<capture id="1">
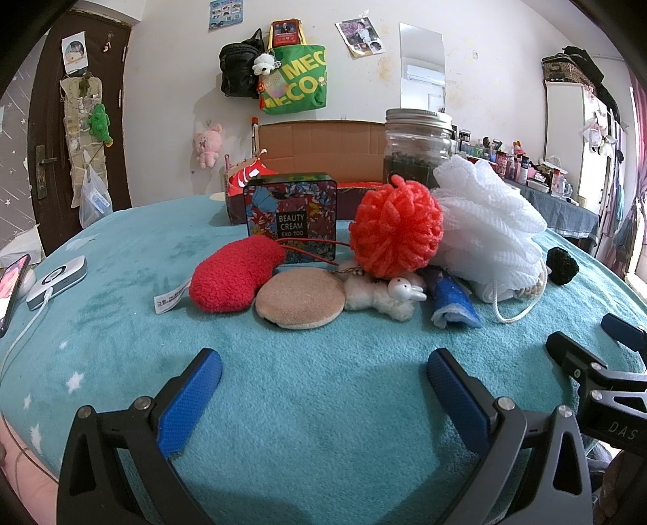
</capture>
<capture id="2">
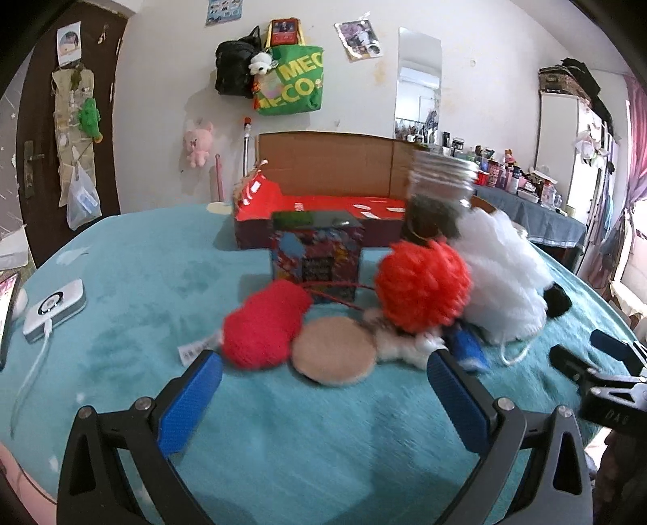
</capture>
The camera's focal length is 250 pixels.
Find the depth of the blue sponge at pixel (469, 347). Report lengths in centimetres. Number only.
13.7
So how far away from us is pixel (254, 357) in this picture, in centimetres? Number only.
13.0
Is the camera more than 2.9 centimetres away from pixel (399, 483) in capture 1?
yes
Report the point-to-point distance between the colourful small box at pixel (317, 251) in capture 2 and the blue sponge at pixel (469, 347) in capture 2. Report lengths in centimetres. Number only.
12.4
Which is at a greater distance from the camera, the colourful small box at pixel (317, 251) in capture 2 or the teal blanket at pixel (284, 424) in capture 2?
colourful small box
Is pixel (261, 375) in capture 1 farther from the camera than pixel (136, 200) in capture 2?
no
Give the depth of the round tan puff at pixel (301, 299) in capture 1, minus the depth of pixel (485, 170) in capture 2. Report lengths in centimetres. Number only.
-99.0
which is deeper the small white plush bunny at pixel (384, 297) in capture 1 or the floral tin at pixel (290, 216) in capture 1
floral tin
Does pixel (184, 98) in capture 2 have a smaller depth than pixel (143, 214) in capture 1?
no
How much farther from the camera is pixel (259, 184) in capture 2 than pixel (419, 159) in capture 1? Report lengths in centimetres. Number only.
25.4
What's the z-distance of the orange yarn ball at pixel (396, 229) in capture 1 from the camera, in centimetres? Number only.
12.4
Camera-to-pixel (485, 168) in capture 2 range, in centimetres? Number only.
112.2
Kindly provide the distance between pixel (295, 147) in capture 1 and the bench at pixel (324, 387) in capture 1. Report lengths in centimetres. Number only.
48.8
